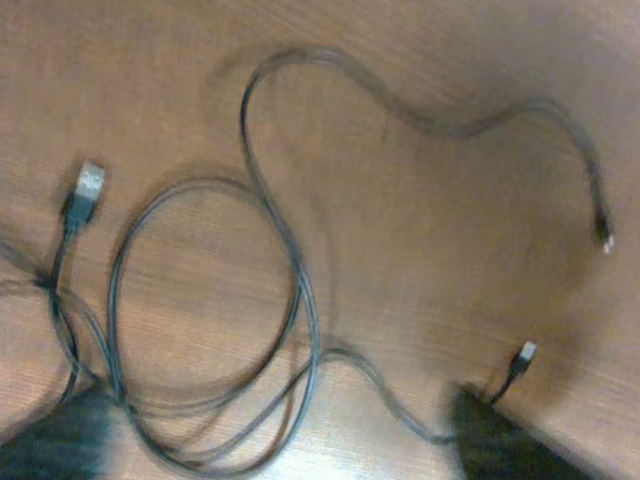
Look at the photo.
Query: Does the small plug at (x=81, y=202) lie on the left-hand or right-hand side of the gripper?
Result: left
Query: how much further forward from the jaw tips to the small plug at (x=81, y=202)
(in cm) Leave out the unit.
Result: 16.0
